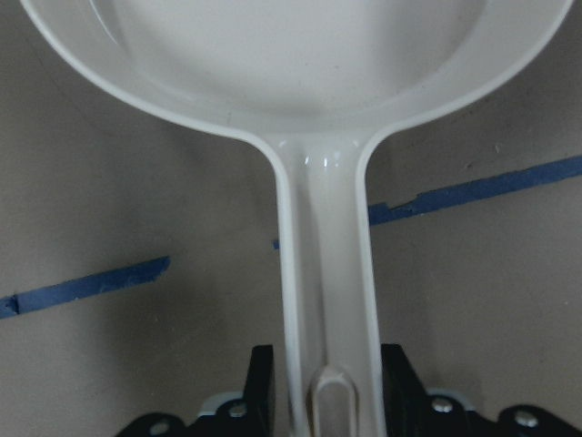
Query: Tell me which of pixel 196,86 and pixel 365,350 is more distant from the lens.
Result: pixel 196,86
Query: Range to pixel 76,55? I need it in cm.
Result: about 14.5 cm
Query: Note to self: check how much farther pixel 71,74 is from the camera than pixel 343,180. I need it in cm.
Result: about 4.5 cm
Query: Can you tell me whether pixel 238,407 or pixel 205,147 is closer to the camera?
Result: pixel 238,407
